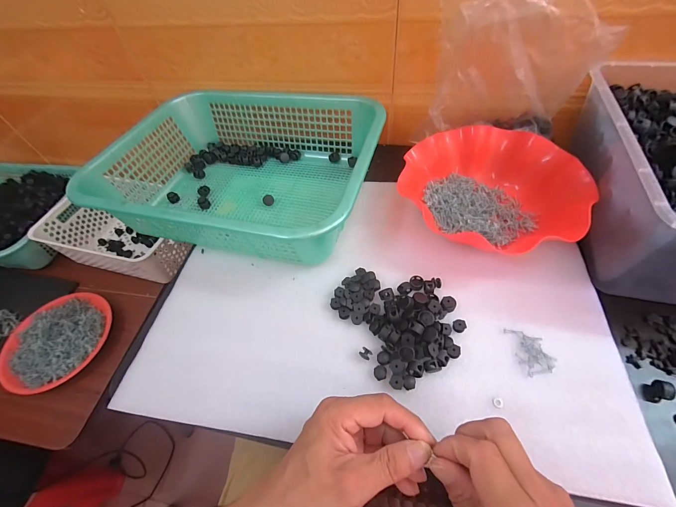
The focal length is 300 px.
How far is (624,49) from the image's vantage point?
1.300ft

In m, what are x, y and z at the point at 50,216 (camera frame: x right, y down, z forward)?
(-0.649, -0.083, 0.688)

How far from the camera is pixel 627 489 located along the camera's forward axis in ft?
0.82

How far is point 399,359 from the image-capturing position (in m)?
0.31

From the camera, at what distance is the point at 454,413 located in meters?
0.30

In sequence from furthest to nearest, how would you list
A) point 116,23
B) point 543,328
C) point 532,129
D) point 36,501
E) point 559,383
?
1. point 36,501
2. point 116,23
3. point 532,129
4. point 543,328
5. point 559,383

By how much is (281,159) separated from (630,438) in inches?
21.81

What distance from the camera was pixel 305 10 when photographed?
43.2 centimetres

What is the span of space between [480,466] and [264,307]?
10.87 inches

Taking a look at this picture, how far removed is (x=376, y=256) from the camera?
1.352 feet

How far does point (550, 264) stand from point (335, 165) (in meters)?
0.35

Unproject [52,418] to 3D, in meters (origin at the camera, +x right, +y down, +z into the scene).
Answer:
(-0.492, 0.284, 0.525)

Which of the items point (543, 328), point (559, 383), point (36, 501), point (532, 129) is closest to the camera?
point (559, 383)

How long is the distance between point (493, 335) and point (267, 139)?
1.600 feet

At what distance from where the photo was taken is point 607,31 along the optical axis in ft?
1.10

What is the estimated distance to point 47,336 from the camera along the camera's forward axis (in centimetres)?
58.0

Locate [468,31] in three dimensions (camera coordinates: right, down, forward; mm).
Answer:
(160, -271, 373)

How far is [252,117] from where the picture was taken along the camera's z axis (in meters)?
0.55

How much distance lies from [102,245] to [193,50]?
1.746 feet

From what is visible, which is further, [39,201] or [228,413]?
[39,201]

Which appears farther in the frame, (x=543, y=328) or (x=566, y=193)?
(x=566, y=193)

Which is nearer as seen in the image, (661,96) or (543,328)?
(543,328)

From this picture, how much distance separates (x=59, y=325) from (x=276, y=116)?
22.93 inches
